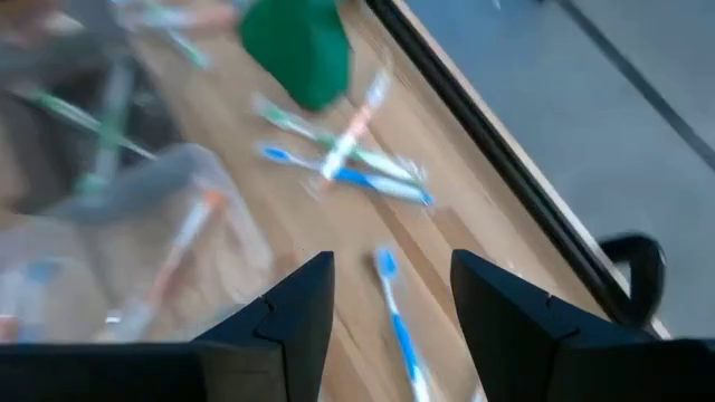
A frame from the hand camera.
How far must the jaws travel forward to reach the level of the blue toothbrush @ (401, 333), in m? 0.18 m
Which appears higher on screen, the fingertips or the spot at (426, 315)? The fingertips
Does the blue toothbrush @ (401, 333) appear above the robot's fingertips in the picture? No
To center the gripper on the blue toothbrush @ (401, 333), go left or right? Right
